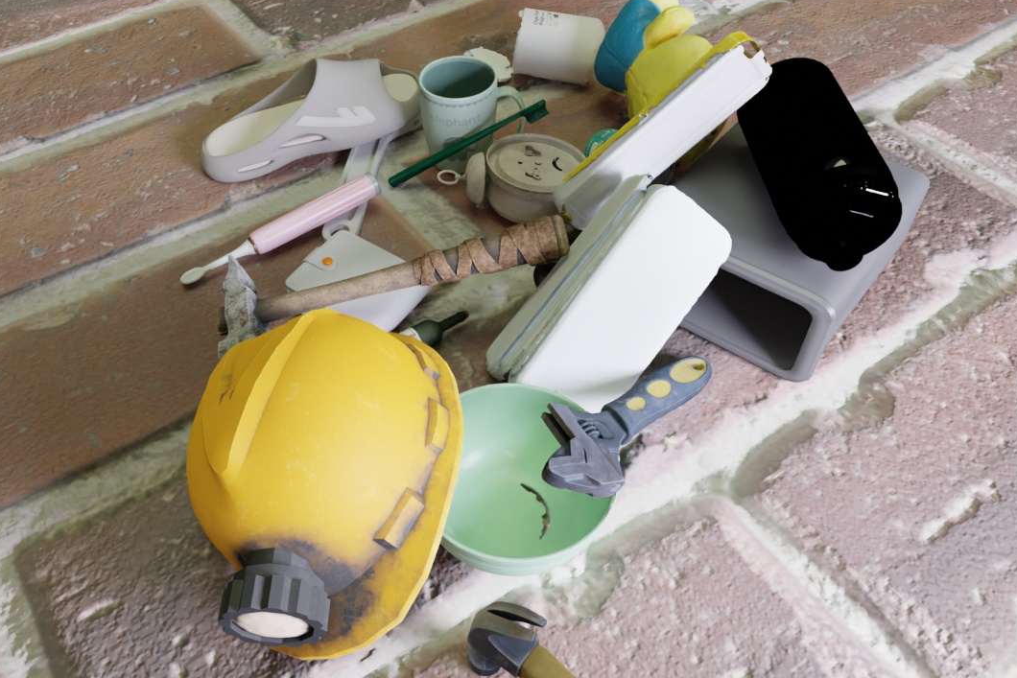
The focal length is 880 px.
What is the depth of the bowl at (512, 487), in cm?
64.7
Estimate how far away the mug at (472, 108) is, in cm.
94.4
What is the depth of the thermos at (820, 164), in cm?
72.3
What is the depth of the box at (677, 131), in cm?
77.5
